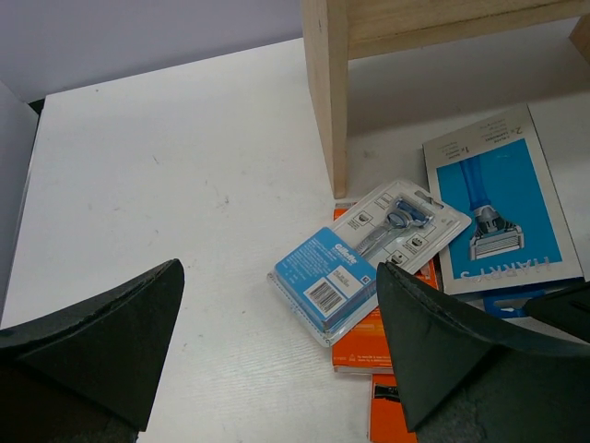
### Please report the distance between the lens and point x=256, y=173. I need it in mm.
Approx. 480 mm.

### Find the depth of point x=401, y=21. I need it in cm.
Approx. 26.2 cm.

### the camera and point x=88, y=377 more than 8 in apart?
No.

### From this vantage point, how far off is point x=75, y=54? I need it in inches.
Approx. 21.8 in.

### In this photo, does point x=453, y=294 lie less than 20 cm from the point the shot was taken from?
No.

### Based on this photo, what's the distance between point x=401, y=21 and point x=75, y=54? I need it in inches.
Approx. 20.5 in.

